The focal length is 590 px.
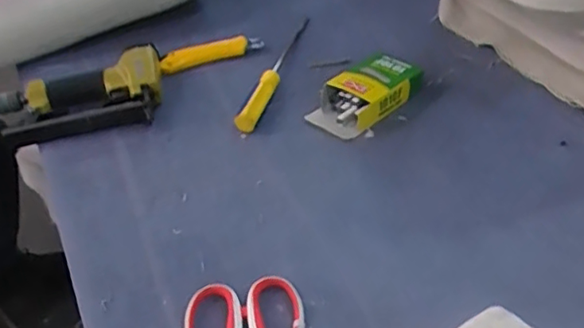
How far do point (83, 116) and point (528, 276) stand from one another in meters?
0.539

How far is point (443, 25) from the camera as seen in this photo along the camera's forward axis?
3.010ft

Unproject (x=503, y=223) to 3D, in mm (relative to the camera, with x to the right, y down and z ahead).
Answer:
(208, 58, 578)

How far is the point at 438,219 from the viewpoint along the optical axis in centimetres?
57.9

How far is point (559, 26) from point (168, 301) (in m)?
0.561

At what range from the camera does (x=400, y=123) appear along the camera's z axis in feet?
2.408

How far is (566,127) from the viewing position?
705mm

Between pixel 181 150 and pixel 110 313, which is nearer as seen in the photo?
pixel 110 313

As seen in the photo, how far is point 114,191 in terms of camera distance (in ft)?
2.156

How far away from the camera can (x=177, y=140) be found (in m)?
0.716

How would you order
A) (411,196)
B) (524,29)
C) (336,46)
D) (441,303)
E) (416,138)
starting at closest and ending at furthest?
(441,303)
(411,196)
(416,138)
(524,29)
(336,46)

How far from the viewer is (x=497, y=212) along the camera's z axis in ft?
1.929

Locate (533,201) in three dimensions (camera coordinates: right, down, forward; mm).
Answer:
(248, 39, 601)

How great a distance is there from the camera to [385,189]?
624mm

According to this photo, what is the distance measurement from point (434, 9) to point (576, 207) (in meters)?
0.455

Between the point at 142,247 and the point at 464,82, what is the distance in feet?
1.579

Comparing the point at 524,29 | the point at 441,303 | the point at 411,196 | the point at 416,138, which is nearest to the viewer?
the point at 441,303

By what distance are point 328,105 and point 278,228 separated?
0.766 ft

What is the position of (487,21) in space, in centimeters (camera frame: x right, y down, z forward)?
(29.6, -21.5, 88.8)

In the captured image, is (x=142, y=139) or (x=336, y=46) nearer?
(x=142, y=139)

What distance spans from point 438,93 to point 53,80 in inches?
21.14

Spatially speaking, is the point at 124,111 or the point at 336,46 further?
the point at 336,46

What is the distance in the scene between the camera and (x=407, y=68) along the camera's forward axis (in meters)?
0.785
